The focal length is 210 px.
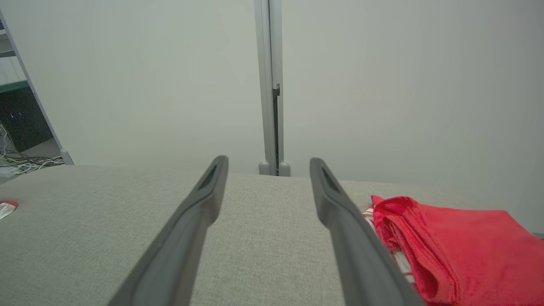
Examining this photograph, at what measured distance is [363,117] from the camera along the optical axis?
0.588 m

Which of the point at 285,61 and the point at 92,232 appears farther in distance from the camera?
the point at 285,61

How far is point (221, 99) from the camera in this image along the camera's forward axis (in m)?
0.658

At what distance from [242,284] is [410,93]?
58.5cm

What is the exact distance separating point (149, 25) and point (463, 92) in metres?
0.881

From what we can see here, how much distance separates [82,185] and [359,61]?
2.295ft

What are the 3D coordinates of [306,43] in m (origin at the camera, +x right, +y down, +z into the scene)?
(0.092, -0.278, 0.538)

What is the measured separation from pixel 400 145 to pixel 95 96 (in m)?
1.071

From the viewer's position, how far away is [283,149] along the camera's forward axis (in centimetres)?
69.2

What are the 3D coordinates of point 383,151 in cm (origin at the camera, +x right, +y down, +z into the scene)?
(33.8, 0.4, 61.8)

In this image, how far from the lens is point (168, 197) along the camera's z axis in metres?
0.362

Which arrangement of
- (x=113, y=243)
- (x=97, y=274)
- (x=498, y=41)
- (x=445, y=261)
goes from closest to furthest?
(x=445, y=261) → (x=97, y=274) → (x=113, y=243) → (x=498, y=41)

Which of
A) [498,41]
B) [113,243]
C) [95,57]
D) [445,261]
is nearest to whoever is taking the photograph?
[445,261]

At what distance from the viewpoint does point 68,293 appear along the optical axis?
212 mm

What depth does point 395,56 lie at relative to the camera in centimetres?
50.6

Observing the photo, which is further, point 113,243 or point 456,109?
point 456,109

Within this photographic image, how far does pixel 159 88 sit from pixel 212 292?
67.2cm

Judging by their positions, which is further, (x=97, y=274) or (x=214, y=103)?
(x=214, y=103)

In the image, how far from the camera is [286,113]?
0.633 m

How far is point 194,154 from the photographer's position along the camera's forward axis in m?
0.781

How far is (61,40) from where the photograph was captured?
685 millimetres

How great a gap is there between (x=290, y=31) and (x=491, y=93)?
0.528 m

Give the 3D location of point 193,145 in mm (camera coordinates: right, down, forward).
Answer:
(-287, -19, 763)
